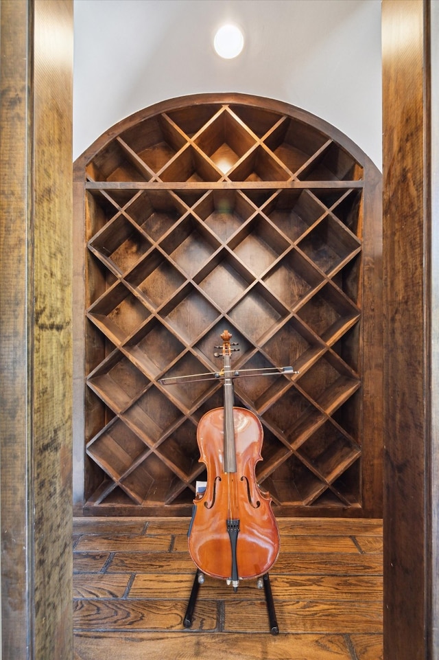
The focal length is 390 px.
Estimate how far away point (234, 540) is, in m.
1.623
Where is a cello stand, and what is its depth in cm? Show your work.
Pixel: (267, 601)
Endpoints: (189, 598), (274, 604)
Apparent size = sqrt((274 - 189)^2 + (604 - 598)^2) = 85 px
Real size: about 36.8 cm
Distance from the camera = focal length * real size / apparent size = 390 * 36.8 / 85 = 168.8 cm
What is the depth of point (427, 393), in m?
1.066
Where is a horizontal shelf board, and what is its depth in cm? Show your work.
Pixel: (218, 184)
Endpoints: (84, 184), (362, 184)
Apparent size = 362 - 84 = 278 px
Real size: about 170.1 cm
Distance from the camera = focal length * real size / apparent size = 390 * 170.1 / 278 = 238.6 cm
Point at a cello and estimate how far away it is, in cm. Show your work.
Pixel: (231, 493)
Endpoints: (225, 330), (235, 590)
Apparent size = sqrt((235 - 225)^2 + (590 - 330)^2) = 260 px
Real size: about 115.6 cm
Distance from the camera = focal length * real size / apparent size = 390 * 115.6 / 260 = 173.4 cm
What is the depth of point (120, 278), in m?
2.418
